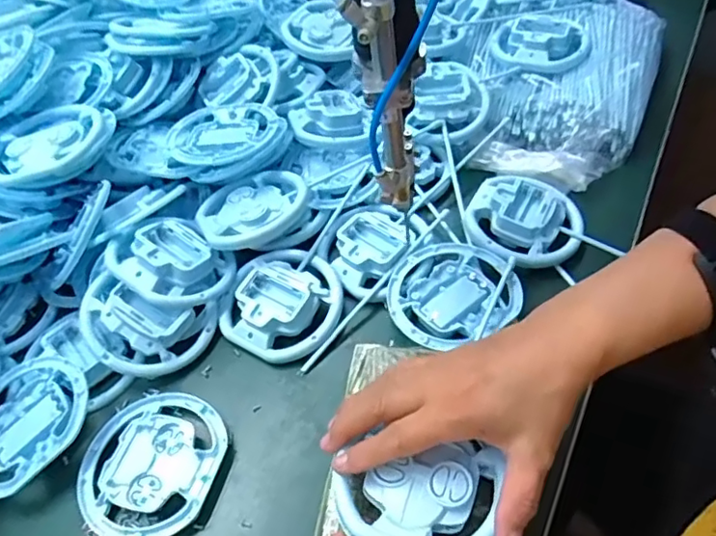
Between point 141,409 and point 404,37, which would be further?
point 141,409

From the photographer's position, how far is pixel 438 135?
21.99 inches

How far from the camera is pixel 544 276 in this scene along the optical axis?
0.477m

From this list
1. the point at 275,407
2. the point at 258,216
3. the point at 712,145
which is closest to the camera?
the point at 275,407

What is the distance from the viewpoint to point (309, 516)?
1.230 ft

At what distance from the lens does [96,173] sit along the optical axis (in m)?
0.548

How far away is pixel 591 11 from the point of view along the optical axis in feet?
2.224

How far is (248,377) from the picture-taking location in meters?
0.451

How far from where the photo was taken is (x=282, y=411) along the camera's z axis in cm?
42.9

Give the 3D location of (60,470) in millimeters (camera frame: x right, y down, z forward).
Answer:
(-222, 151, 420)

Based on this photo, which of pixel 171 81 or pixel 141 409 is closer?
pixel 141 409

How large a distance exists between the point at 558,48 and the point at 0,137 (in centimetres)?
56.0

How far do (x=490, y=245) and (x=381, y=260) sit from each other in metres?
0.094

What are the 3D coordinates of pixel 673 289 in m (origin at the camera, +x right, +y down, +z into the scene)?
(0.173, 0.012, 0.309)

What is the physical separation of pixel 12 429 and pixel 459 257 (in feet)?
1.234

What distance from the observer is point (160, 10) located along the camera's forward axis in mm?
592

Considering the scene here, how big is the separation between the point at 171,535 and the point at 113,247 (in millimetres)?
232

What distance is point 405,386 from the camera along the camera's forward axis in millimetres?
339

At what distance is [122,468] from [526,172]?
0.431 meters

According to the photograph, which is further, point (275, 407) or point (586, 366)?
point (275, 407)

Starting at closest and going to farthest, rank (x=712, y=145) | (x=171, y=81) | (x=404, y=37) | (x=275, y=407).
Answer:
(x=404, y=37) < (x=275, y=407) < (x=171, y=81) < (x=712, y=145)

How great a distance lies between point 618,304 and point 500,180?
231mm

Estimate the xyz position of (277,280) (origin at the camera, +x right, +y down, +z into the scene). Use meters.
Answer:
(-0.067, 0.010, 0.470)
